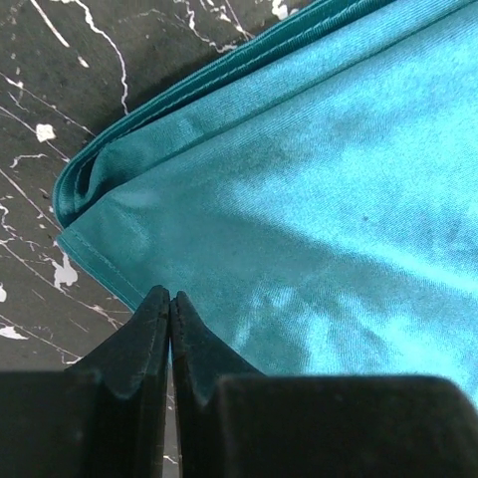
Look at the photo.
I need to move sideways to line up with the cloth seen at (x=352, y=186), and the move is 2.5 inches to the right.
The picture puts the cloth seen at (x=352, y=186) at a depth of 5.8 inches.
